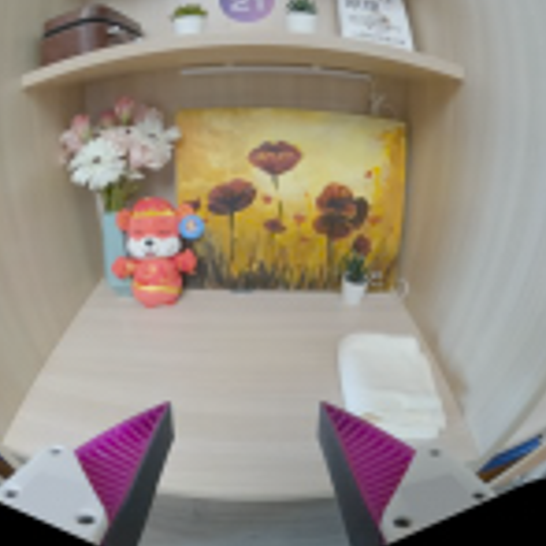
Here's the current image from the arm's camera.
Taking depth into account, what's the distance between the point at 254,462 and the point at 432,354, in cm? 38.9 centimeters
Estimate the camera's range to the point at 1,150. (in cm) 34.3 centimeters
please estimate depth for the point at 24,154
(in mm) 406 millimeters
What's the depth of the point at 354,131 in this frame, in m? 0.614 meters
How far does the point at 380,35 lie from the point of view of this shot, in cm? 48.3 centimeters
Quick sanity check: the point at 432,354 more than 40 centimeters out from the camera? Yes
